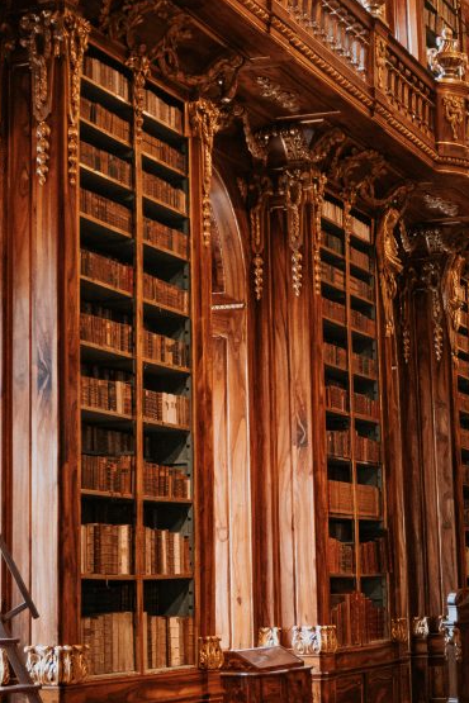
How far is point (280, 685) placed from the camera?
8.23 metres

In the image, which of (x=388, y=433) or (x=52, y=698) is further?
(x=388, y=433)

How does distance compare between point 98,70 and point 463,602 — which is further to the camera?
point 463,602

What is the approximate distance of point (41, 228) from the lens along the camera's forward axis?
6865mm

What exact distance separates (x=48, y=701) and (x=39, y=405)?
1.31m

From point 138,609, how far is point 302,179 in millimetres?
3732

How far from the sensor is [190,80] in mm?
8273

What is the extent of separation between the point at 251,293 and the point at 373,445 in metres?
1.77

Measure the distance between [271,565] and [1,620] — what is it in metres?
3.81

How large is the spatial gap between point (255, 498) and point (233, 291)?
140 cm

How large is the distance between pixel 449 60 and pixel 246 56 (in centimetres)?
339

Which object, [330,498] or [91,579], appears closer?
[91,579]

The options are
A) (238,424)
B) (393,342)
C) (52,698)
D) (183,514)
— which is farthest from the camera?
(393,342)

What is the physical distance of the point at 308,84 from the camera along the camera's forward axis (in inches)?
352

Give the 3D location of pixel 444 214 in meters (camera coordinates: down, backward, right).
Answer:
(-1.17, -12.44, 1.80)

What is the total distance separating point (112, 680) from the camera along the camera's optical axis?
6.90 metres

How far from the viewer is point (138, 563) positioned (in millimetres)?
7316

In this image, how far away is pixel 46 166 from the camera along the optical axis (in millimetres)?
6892

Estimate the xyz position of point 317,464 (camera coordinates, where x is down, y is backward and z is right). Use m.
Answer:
(0.74, -9.64, 0.55)

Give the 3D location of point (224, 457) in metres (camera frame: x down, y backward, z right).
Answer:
(0.70, -9.72, -0.06)

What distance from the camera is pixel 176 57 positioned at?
8116 millimetres

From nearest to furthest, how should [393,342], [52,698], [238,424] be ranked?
[52,698] < [238,424] < [393,342]

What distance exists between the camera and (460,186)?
11472 millimetres
